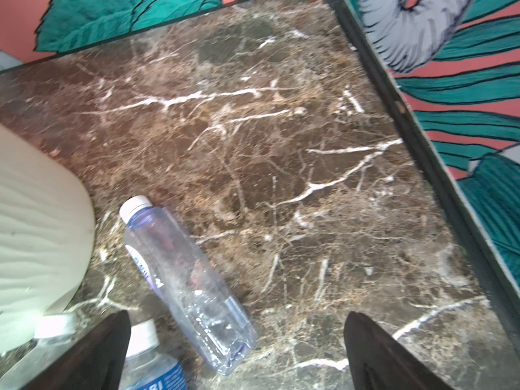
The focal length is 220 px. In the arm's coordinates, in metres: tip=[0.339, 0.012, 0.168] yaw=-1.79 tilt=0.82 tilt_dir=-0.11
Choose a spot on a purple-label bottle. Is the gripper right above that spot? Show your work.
Purple-label bottle: pixel (185, 278)
Where the gripper would land: (249, 300)
Error right in the picture ≈ -0.055 m
Error up in the picture ≈ 0.021 m
Picture right, in the arm's axes = (cos(yaw), sin(yaw)) = (cos(-1.79), sin(-1.79)) = (-0.217, -0.976)
Picture up, in the arm's axes = (-sin(yaw), cos(yaw)) = (0.976, -0.217)
Move = error right × picture right + error up × picture up = -0.055 × (-0.217, -0.976) + 0.021 × (0.976, -0.217) = (0.032, 0.049) m
New position = tip + move = (0.339, 0.012) + (0.032, 0.049) = (0.371, 0.061) m
Distance to move = √(0.032² + 0.049²) = 0.059 m
Lined up (within 0.02 m)? 0.059 ≥ 0.02, so no
